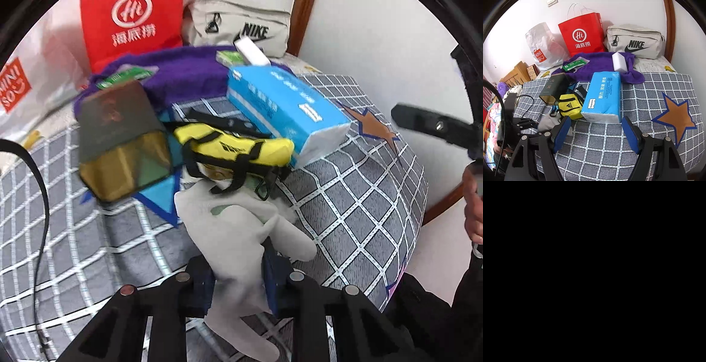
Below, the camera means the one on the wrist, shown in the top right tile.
How much jaw opening does the blue tissue pack located at (604, 95) require (mm)? Roughly is fine.
About 87 millimeters.
the yellow pouch located at (570, 105) vs the purple towel located at (601, 62), which is further away
The purple towel.
How far does the white sponge block located at (619, 62) lie from the point of view of this shot (mm)? Roughly is fine.
About 295 millimeters.
Can you tell me whether the green packet located at (574, 64) or the blue tissue pack located at (604, 95) is closer to the camera?
The blue tissue pack.
Tell me which of the red paper bag located at (582, 34) and the dark box located at (555, 87) sits nearer to the lens.
The dark box.
